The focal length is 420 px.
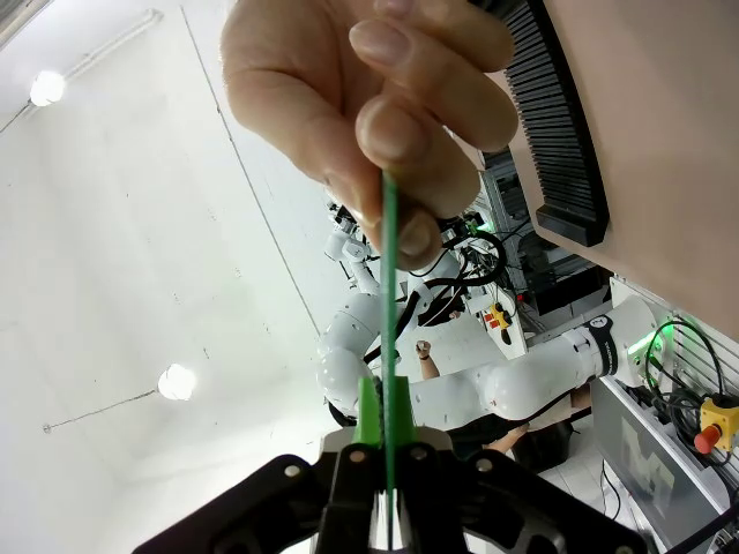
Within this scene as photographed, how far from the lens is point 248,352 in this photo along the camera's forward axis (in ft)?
18.595

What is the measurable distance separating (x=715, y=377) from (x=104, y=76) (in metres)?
6.007

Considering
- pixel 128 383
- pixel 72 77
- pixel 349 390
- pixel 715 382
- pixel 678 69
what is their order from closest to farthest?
1. pixel 678 69
2. pixel 715 382
3. pixel 349 390
4. pixel 72 77
5. pixel 128 383

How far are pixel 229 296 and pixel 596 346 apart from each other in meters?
5.186

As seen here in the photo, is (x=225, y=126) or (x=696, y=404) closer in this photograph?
(x=696, y=404)

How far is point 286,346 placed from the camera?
5.728 m

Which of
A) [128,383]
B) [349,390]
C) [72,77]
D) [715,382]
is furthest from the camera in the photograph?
[128,383]

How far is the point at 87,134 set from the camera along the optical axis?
4.246 meters

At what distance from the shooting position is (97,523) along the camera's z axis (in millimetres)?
3651

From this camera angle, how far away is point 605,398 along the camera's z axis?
3.173 ft

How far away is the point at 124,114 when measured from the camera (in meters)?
4.263

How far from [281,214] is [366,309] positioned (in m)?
4.417

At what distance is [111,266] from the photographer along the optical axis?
193.26 inches

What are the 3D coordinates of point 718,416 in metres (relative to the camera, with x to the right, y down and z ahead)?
(0.561, 0.209, 0.477)

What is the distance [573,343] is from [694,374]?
0.869 feet

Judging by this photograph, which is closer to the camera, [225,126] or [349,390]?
[349,390]

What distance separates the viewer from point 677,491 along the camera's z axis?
0.644m

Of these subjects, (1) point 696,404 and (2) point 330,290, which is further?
(2) point 330,290

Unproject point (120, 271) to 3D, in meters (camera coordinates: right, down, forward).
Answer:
(-3.418, -0.200, 4.962)

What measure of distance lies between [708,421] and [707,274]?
0.335m

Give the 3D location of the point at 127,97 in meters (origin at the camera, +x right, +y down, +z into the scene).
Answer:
(-3.042, -2.359, 4.187)

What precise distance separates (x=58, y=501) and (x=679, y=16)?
5.563m

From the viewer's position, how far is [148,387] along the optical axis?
18.340ft
